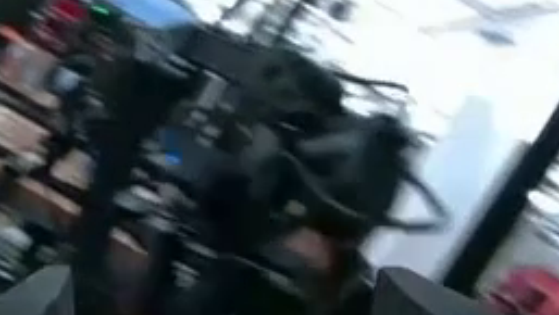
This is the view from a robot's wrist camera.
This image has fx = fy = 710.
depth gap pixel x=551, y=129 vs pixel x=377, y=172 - 9.9in.
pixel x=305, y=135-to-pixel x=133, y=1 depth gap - 179.2in.
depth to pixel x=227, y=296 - 20.6in.
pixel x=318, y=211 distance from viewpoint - 21.0in.
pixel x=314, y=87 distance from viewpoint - 23.2in.
